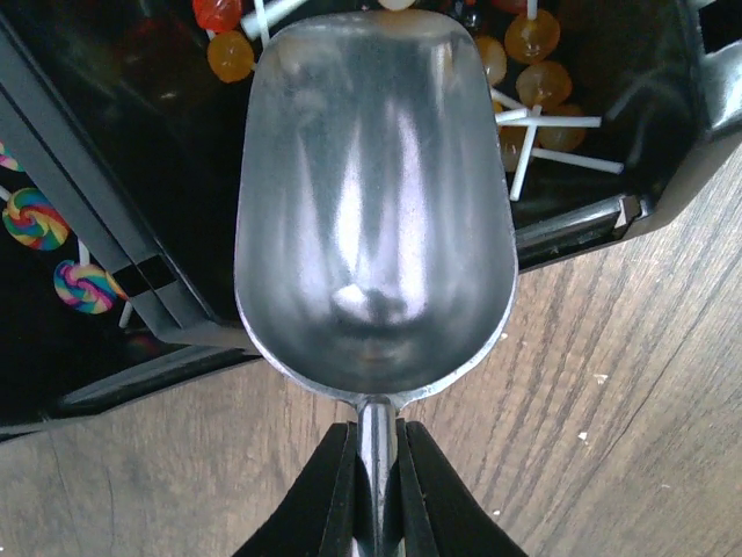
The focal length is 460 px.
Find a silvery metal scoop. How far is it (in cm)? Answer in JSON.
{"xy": [377, 263], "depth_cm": 10.4}
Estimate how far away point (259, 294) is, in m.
0.09
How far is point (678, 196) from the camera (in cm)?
10.4
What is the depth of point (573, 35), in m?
0.12
